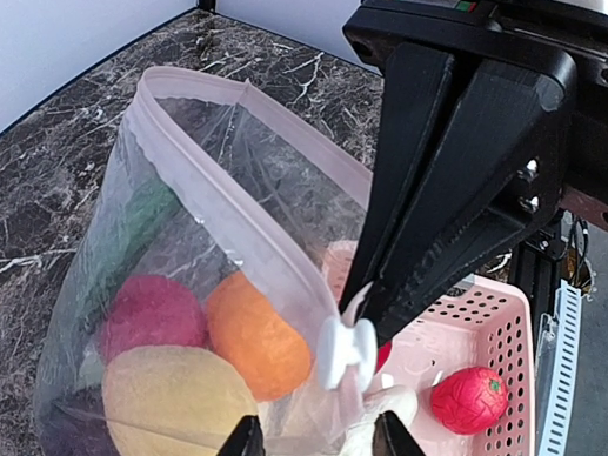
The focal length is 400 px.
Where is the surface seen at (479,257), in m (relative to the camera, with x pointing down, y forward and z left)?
(0.009, 0.114, -0.053)

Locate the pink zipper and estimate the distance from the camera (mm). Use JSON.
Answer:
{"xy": [220, 215], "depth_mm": 109}

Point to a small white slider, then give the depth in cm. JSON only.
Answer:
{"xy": [348, 353], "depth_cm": 8.3}

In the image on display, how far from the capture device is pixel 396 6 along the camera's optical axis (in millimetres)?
105

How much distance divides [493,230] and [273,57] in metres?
0.636

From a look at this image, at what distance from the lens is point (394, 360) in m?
0.379

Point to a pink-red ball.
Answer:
(153, 315)

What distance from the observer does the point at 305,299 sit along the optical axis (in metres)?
0.098

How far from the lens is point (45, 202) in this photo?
414 mm

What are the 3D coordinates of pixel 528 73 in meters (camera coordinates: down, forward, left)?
(-0.034, 0.076, -0.050)

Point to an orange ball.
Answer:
[255, 337]

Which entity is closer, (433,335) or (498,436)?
(498,436)

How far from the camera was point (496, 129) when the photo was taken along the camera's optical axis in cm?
8.1

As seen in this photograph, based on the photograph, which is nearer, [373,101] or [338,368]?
[338,368]

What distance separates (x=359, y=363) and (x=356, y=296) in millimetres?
22

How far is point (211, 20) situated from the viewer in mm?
715

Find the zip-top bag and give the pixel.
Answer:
(295, 180)

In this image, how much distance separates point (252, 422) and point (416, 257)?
0.181 ft

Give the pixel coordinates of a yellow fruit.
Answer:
[178, 402]

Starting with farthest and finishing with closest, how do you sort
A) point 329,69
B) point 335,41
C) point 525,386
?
point 335,41 → point 329,69 → point 525,386

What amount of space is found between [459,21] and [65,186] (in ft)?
1.567

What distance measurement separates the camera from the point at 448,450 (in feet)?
1.080

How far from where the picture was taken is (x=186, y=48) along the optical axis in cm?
64.1
